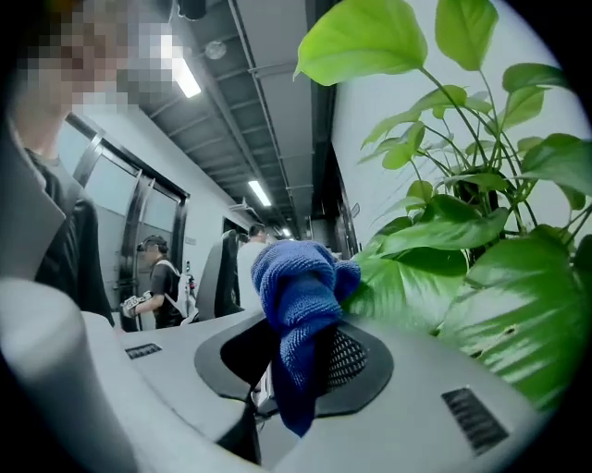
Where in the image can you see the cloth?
(296,286)

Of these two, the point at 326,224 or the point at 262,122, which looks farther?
the point at 326,224

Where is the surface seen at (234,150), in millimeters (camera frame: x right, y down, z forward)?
(-1205, -1630, 2269)

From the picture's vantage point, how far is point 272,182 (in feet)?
11.318

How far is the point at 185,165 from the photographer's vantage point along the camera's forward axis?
2.072 meters

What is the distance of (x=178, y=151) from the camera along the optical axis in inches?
73.23

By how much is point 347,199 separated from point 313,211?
105.72 inches

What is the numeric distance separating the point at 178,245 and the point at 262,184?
2.277 meters

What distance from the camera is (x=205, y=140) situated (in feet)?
6.264

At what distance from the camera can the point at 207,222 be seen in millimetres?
2778

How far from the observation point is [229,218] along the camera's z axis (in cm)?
370.5

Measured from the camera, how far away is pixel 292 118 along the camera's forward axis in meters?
1.522

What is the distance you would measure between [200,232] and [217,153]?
5.252 ft

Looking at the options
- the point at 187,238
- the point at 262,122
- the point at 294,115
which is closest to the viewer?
the point at 294,115

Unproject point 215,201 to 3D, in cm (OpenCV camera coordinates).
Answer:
(-203.0, -84.6, 307.9)

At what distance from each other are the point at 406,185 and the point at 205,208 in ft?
11.137

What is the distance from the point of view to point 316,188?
3.812m

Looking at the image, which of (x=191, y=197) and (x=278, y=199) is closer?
(x=191, y=197)
